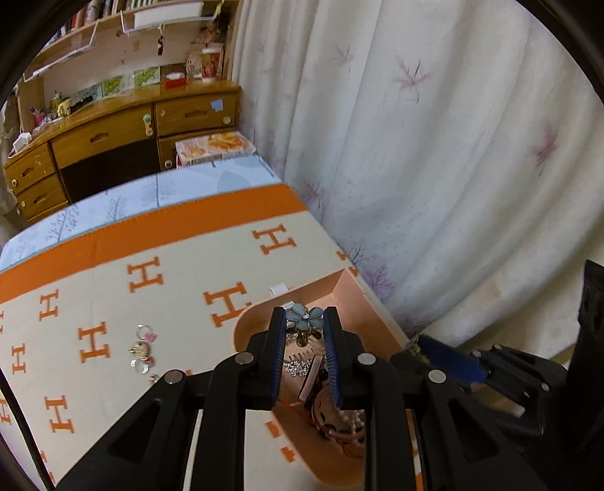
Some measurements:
Prompt: Give me the depth of the surface at [122, 210].
1) 11 inches
2) 6 inches
Response: 1

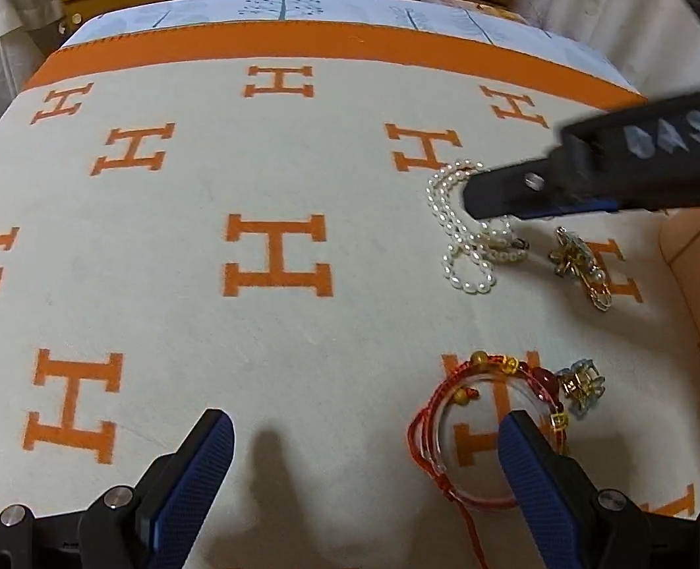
Prompt: Give me the depth of the surface at [198, 235].
1) 3 inches
2) 14 inches
3) 2 inches
4) 7 inches
Response: 4

